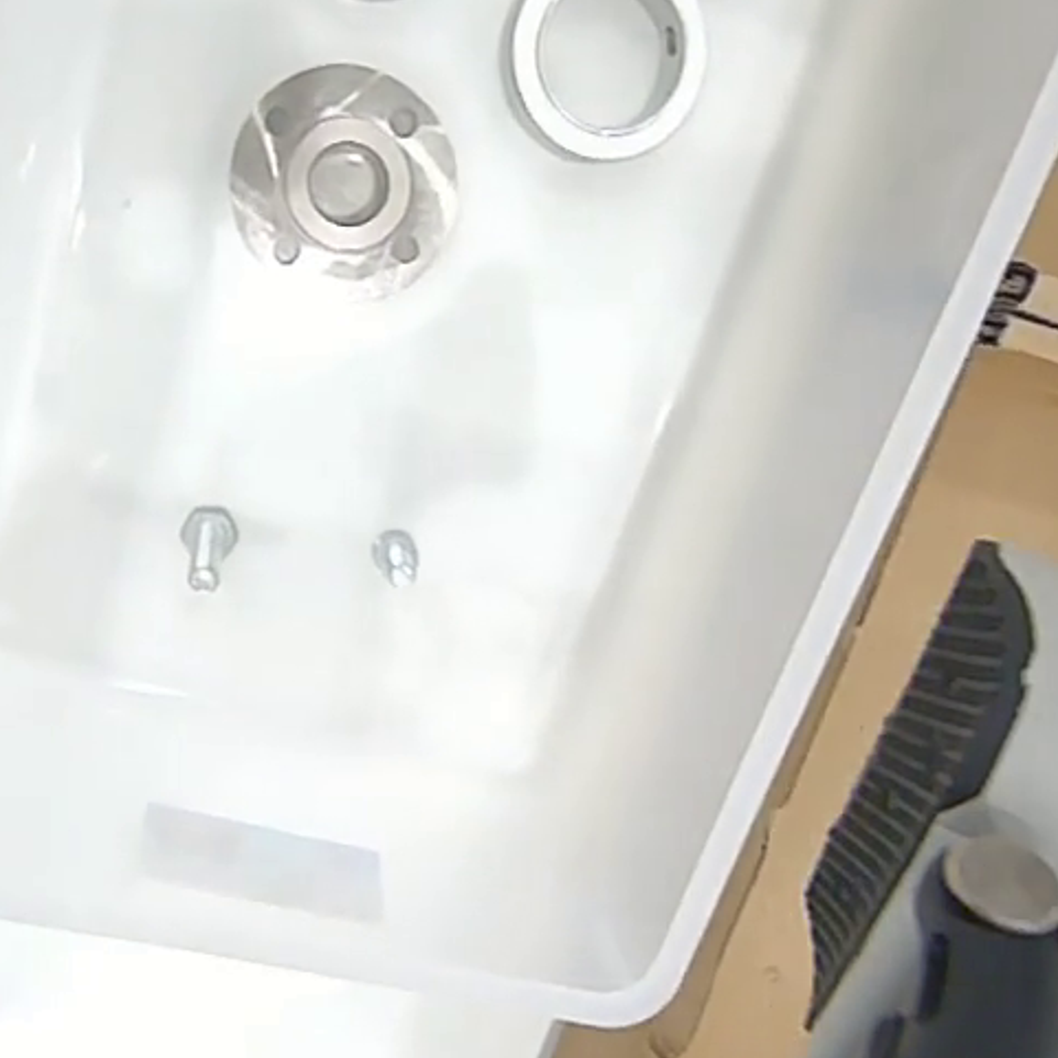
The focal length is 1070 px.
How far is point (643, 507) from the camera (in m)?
0.306
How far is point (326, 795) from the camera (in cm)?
32.5
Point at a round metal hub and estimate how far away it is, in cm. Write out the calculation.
Location: (344, 185)
Edges: (235, 140), (458, 207)
Apparent size = sqrt((458 - 235)^2 + (207 - 140)^2) = 233 px
True size ≈ 5.5 cm
Distance = focal length * true size / apparent size = 1070 * 5.5 / 233 = 25.3 cm
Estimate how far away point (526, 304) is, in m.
0.282
